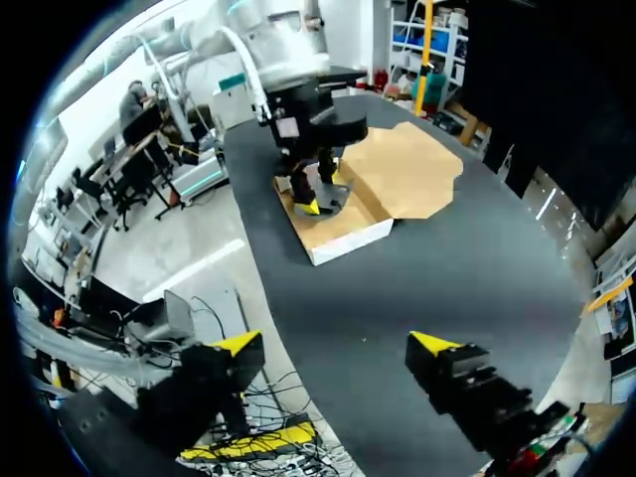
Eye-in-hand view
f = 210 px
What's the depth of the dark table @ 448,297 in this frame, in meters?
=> approx. 0.297 m
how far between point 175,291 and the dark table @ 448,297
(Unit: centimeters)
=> approx. 153.4 cm
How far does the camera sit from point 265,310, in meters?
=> approx. 1.055 m
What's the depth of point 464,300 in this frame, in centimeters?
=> approx. 29.2 cm
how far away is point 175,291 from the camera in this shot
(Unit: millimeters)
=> approx. 1126 mm
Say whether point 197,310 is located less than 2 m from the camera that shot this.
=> yes
